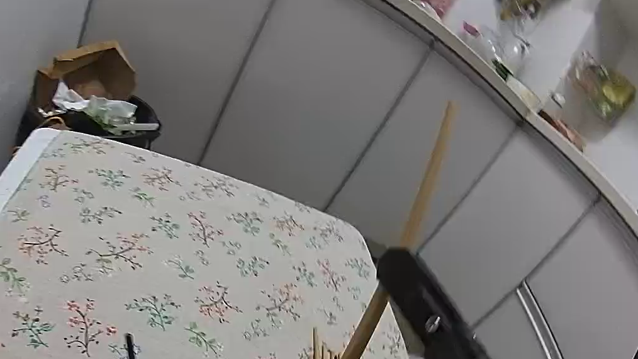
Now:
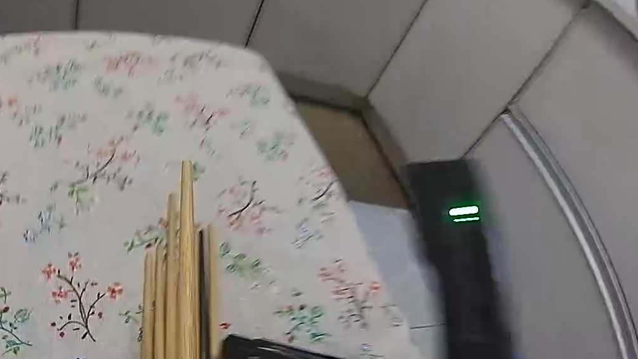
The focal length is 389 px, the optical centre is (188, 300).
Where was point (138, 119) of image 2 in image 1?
[298, 272]
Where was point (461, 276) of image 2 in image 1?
moved
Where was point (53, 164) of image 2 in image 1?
[255, 292]
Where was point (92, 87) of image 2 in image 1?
[269, 238]
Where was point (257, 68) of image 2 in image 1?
[361, 246]
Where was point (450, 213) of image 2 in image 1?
moved
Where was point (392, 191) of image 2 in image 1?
[418, 341]
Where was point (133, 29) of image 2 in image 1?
[249, 168]
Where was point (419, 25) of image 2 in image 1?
[466, 204]
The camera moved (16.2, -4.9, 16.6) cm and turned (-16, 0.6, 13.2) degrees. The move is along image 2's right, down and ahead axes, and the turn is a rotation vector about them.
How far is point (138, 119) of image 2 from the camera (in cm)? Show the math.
In image 1: (298, 272)
Lens distortion: too large to triangulate
Depth by eye ≈ 31.8 cm
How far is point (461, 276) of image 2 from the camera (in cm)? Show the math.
In image 1: it moved, so can't triangulate
Depth by eye ≈ 9.6 cm
